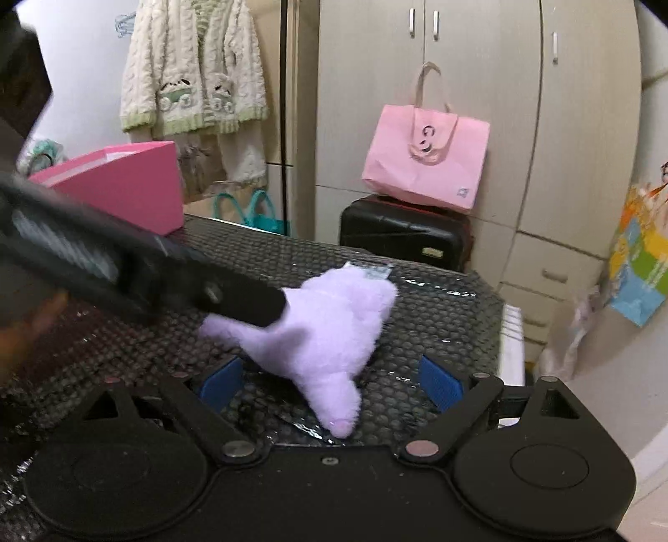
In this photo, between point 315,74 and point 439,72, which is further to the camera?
point 315,74

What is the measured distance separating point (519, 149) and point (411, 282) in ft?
2.458

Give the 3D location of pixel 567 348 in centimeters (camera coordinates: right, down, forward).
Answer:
(74.2, 18.3, 75.2)

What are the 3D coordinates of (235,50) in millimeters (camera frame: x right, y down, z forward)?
(-342, -876, 850)

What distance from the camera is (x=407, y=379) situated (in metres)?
0.177

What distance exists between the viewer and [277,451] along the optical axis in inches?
2.26

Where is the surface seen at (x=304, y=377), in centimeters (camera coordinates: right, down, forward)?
(-1.2, 4.3, 14.8)

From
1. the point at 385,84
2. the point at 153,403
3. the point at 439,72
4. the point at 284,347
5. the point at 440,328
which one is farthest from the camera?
the point at 385,84

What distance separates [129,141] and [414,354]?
1101 millimetres

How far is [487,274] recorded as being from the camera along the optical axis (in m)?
0.925

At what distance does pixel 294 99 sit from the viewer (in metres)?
1.037

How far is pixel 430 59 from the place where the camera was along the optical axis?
2.214 ft

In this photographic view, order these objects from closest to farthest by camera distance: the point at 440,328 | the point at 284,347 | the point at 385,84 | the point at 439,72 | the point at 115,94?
the point at 284,347 < the point at 440,328 < the point at 439,72 < the point at 385,84 < the point at 115,94

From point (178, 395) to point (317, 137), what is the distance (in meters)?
1.044

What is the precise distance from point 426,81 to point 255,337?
895 mm

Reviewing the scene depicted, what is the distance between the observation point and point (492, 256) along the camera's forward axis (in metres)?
0.889

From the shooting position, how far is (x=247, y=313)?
0.111 m

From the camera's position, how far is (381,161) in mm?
787

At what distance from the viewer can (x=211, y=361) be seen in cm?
18.4

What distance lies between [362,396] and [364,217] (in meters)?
0.696

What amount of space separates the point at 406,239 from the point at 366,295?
2.038ft

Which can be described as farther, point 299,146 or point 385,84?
point 299,146

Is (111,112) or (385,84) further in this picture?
(111,112)
